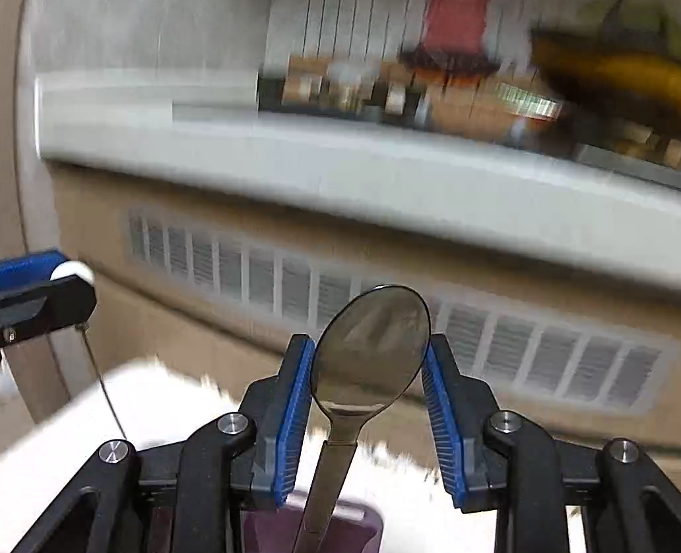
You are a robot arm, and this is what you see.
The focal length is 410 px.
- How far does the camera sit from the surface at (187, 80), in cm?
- Approx. 69.5 cm
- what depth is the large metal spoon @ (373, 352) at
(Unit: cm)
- Approx. 13.4 cm
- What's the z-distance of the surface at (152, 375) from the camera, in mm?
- Approx. 487 mm
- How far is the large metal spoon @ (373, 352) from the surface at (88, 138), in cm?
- Approx. 43.8 cm
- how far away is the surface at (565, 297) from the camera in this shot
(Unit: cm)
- Approx. 26.3 cm
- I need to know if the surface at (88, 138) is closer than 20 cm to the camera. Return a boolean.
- False
